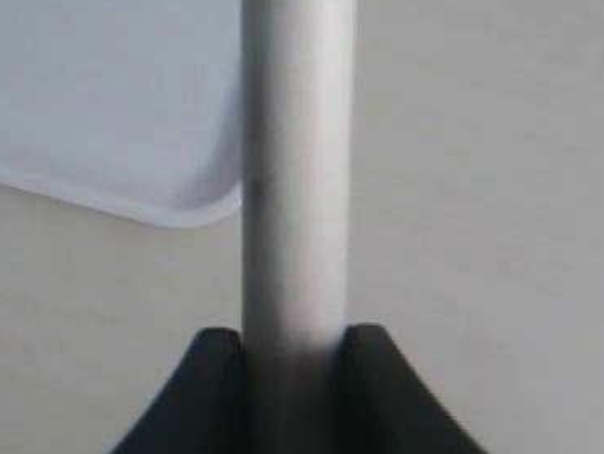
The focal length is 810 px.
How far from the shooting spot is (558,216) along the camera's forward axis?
309mm

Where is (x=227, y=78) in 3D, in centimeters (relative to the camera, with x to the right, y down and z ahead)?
(-2.8, -5.6, 30.0)

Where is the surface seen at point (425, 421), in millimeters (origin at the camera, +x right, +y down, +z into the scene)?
(13, 21, 91)

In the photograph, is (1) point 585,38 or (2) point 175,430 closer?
(2) point 175,430

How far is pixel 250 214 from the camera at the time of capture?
0.341 feet

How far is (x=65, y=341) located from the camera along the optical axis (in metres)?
0.29

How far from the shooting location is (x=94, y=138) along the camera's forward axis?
0.29m

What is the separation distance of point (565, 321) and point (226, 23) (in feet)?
0.55

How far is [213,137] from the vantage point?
299 mm

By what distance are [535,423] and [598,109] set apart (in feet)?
0.39

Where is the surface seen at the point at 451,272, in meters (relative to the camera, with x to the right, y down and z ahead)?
(0.056, 0.017, 0.306)

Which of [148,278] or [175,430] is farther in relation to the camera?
[148,278]

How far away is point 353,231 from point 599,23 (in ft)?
0.41

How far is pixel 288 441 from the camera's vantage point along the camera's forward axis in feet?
0.35

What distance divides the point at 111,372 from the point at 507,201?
0.16 metres

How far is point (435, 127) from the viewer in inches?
12.07

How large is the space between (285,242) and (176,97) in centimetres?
20.7

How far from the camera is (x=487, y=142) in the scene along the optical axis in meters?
0.31

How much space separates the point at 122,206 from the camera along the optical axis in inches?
11.57

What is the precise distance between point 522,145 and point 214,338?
22.4 centimetres

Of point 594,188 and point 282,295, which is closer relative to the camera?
point 282,295
